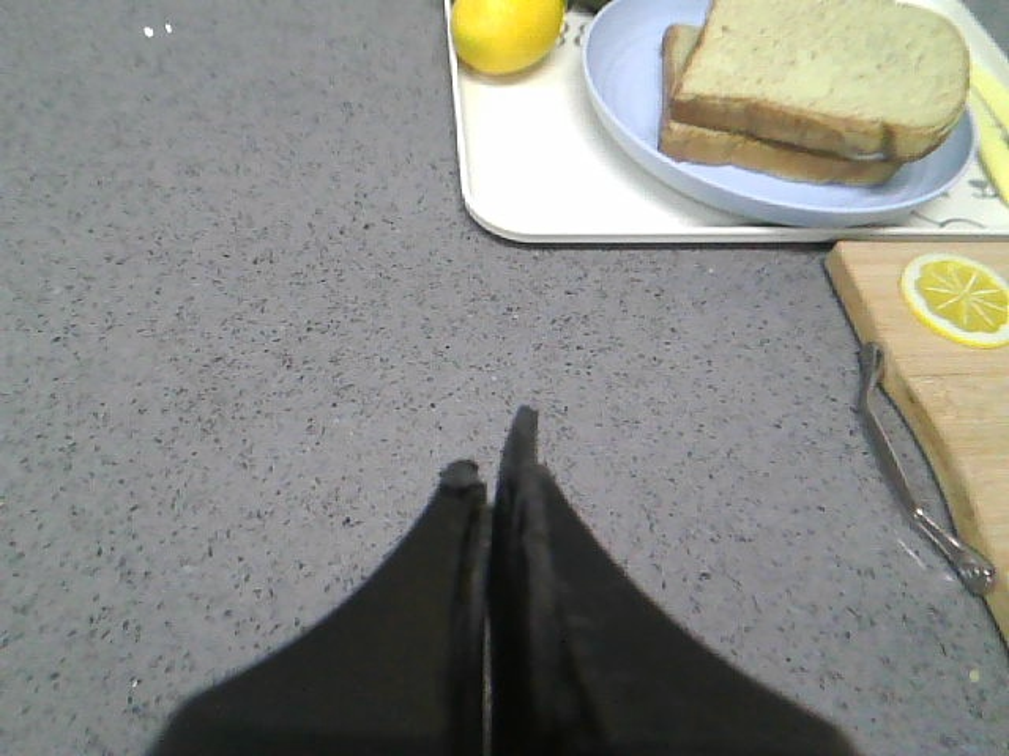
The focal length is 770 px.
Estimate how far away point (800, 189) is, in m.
0.433
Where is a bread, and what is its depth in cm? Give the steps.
Location: (842, 77)
Edge pixels: (688, 67), (966, 84)
Apparent size = sqrt((966 - 688)^2 + (84 - 67)^2) = 279 px
True size: about 14.2 cm
Distance = focal length * true size / apparent size = 770 * 14.2 / 279 = 39.2 cm
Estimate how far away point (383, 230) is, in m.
0.390
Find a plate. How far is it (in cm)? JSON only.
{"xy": [621, 54], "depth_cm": 50.6}
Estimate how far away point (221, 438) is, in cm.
30.9
